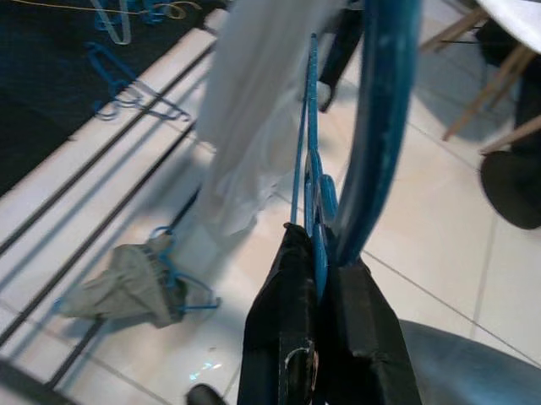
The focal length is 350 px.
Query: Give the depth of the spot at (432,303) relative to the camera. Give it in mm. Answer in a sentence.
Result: Relative to the camera, the spot at (432,303) sits at a depth of 1044 millimetres.
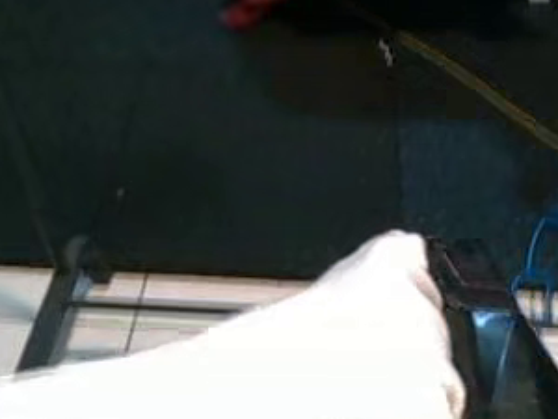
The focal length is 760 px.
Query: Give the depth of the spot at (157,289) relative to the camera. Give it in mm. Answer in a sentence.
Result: Relative to the camera, the spot at (157,289) sits at a depth of 1071 millimetres.
